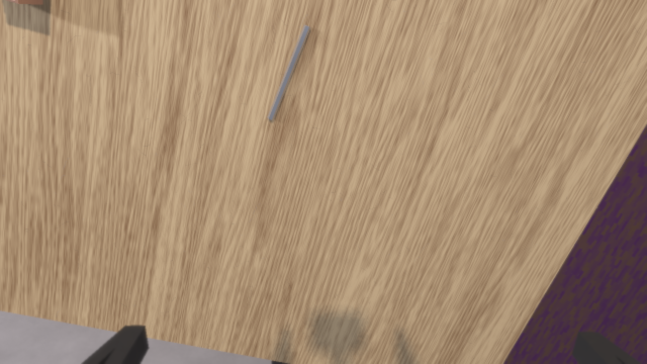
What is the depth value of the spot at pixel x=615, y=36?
Roughly 32.3 centimetres
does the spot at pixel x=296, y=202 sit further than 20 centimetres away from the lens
Yes
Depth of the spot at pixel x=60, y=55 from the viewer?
Roughly 31.1 centimetres
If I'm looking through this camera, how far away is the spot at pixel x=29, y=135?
Roughly 33.5 centimetres
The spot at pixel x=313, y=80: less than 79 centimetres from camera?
Yes
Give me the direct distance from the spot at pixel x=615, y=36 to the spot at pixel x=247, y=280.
Roughly 38.3 centimetres
